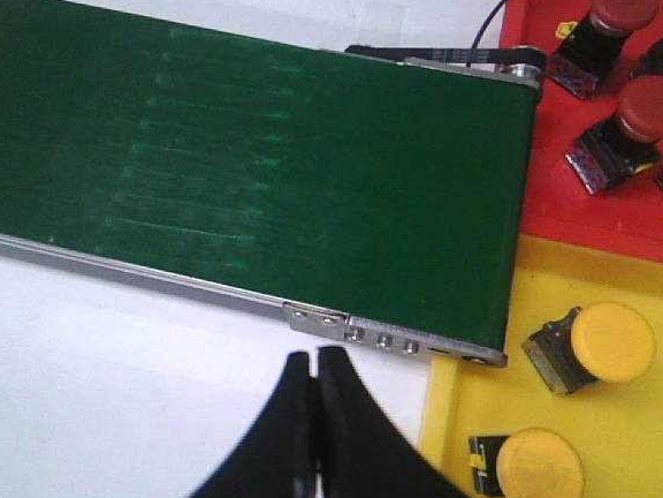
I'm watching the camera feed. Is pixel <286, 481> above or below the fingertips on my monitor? Below.
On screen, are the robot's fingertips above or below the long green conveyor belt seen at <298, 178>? Below.
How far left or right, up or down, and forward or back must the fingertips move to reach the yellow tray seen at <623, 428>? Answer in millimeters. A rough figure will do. right: 174, then down: 145, then forward: 172
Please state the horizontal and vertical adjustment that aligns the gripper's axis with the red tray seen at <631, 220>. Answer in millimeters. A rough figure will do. right: 198, then down: 45
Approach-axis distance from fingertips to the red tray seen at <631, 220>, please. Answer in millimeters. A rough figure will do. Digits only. 247
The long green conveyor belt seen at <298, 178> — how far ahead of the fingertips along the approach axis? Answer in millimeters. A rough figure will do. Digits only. 202
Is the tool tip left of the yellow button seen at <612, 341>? Yep.
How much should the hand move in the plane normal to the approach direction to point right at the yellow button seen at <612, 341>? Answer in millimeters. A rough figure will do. right: 138, then down: 69
